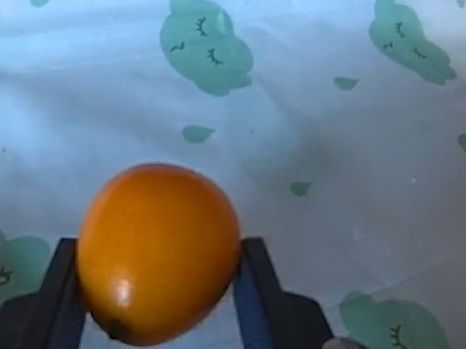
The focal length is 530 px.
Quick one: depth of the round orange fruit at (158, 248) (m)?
It's about 0.098 m away.

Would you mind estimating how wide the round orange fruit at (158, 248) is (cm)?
My estimate is 3.2 cm.

